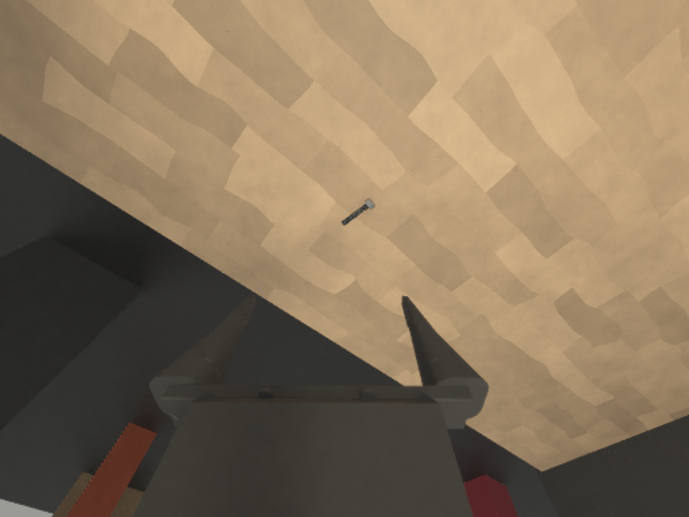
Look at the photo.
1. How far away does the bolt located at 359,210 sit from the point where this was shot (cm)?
38.6 centimeters.
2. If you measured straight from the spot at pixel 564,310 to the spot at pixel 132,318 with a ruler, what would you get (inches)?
roughly 71.2 inches
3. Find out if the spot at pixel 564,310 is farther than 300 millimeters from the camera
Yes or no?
yes
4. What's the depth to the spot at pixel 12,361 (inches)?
37.5 inches.
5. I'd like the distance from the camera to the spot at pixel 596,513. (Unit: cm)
61.9 centimeters.
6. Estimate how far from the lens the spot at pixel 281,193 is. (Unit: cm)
I'd say 38.8 centimeters.
